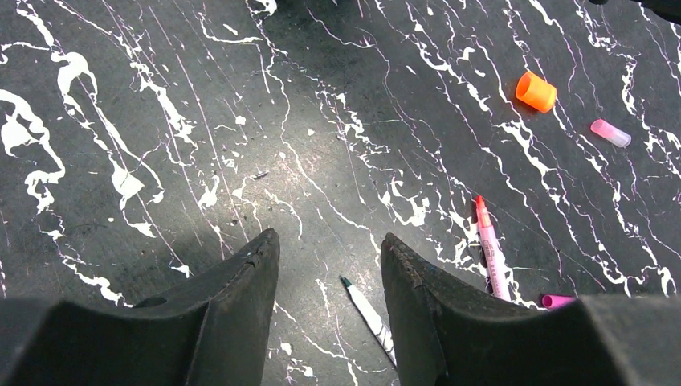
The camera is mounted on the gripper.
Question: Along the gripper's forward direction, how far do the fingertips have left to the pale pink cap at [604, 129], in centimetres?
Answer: 17.9 cm

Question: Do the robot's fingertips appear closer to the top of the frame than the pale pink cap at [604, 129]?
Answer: no

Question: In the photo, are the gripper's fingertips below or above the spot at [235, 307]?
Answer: above

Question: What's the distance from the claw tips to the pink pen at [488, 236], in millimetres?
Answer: 177 mm

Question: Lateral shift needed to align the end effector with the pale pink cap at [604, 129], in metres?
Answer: 0.262 m right

